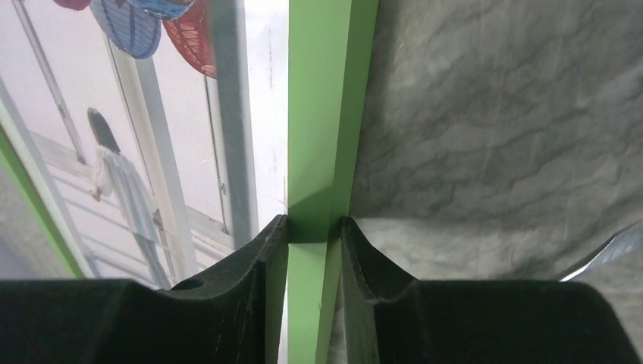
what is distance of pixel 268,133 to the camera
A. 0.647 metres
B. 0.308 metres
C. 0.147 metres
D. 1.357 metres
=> C
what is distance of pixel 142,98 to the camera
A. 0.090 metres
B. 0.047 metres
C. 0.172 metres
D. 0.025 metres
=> C
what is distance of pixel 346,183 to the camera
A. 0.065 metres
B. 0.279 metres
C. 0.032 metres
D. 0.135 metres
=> D
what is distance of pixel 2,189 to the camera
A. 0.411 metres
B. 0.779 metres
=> A
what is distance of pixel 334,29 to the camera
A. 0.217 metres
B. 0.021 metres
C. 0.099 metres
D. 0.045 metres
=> C
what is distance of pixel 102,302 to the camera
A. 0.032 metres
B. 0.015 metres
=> A
